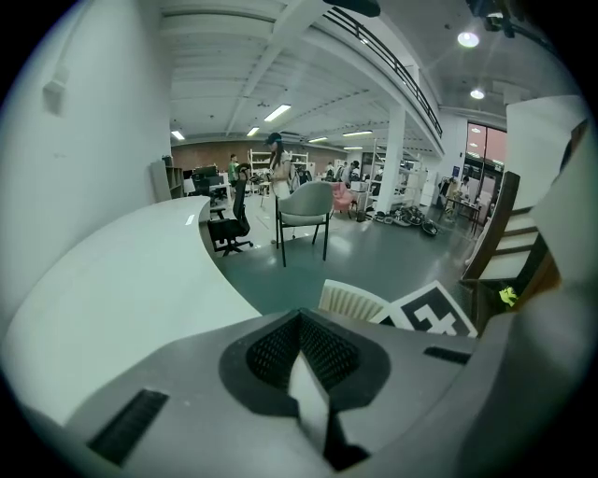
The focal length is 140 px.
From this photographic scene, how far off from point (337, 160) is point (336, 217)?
3.618m

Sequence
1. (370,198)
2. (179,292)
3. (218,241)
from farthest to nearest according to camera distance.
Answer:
(370,198) > (218,241) > (179,292)

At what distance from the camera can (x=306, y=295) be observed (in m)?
1.049

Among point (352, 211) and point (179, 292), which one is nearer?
point (179, 292)

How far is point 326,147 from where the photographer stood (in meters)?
5.151

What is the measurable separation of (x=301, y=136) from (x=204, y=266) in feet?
21.450

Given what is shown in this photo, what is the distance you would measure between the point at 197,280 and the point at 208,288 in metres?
0.022

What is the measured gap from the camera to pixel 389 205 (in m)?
2.629

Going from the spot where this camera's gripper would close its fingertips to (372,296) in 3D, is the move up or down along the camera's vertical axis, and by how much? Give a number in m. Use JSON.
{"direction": "down", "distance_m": 0.042}

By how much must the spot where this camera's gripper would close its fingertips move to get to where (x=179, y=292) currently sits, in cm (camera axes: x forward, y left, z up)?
(1.8, 14.0, -0.5)

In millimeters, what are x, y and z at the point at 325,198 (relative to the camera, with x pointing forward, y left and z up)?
(1036, -218, 326)

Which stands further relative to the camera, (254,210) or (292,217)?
(254,210)

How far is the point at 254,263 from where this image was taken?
1.372 meters

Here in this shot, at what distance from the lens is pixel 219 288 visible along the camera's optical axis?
143mm

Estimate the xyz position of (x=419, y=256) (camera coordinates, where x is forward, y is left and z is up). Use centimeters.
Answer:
(157.2, -166.5, -20.6)

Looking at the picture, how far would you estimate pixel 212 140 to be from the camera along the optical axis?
13.527 ft

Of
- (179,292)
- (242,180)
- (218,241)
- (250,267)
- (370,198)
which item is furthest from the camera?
(370,198)

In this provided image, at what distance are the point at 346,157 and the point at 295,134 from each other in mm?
2364

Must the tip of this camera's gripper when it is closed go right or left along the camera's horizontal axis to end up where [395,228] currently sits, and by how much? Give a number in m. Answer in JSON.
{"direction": "right", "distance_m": 1.934}

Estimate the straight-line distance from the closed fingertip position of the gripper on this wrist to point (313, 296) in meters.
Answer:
1.012

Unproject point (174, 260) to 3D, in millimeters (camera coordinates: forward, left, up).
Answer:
(174, 186, -30)

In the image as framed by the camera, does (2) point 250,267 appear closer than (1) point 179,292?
No

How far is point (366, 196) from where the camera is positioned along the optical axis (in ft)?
10.570

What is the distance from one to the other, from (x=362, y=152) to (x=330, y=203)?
5923 mm

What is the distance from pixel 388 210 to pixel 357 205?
981mm

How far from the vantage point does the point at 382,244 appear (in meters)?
1.834

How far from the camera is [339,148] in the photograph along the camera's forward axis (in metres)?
5.209
